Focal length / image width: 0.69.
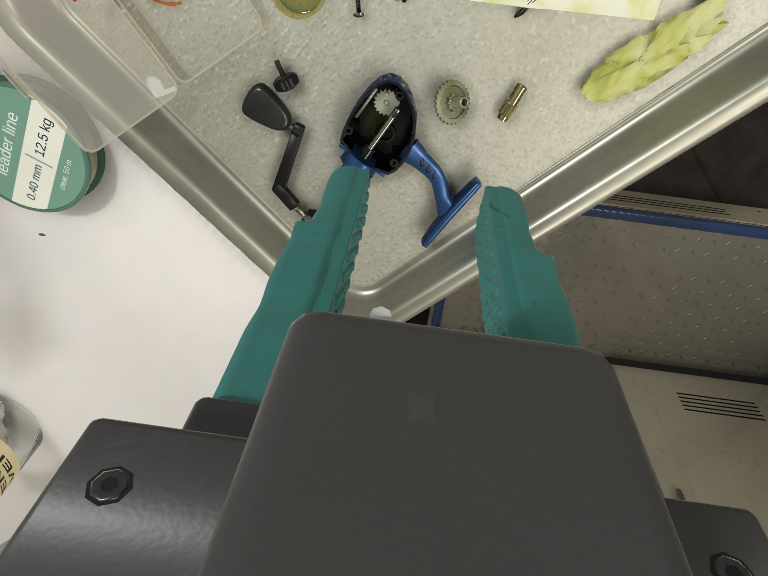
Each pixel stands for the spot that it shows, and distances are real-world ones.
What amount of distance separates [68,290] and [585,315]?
0.966m

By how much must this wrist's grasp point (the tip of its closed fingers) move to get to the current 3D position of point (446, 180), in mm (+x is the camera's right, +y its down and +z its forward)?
(27, -41, 172)

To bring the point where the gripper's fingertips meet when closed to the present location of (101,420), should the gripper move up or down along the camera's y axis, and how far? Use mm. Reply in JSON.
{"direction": "down", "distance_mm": 43}

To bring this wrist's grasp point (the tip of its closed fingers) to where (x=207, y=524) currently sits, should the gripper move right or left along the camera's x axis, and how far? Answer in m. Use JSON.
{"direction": "left", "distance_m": 0.031}

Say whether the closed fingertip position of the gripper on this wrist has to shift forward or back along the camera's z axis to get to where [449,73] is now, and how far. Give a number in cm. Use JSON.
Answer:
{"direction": "forward", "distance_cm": 14.9}

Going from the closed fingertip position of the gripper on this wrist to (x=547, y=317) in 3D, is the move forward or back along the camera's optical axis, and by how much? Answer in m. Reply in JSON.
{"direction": "back", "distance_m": 0.058}

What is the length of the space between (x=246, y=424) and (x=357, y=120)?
0.934ft

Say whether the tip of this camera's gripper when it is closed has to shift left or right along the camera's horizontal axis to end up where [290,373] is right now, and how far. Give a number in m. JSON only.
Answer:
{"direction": "left", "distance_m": 0.020}

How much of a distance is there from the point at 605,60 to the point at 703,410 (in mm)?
979

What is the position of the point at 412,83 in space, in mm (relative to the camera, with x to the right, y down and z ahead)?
(17, -122, 320)

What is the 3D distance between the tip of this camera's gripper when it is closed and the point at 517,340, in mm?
119

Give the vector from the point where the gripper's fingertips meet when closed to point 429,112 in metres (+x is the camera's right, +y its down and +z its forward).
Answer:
(0.016, -0.081, 0.163)

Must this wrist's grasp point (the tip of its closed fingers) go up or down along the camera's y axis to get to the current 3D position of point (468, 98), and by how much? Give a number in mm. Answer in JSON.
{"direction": "up", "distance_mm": 86}

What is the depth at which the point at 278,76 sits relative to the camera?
324 millimetres

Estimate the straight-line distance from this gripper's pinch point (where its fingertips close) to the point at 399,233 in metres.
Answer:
0.212

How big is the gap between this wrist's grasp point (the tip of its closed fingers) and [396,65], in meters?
0.182

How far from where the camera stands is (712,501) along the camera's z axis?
0.881 m

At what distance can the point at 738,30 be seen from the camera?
0.954 feet

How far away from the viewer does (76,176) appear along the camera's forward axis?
0.353 meters

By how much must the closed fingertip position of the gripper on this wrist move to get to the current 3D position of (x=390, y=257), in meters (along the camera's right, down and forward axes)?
(-0.008, 0.005, 0.224)
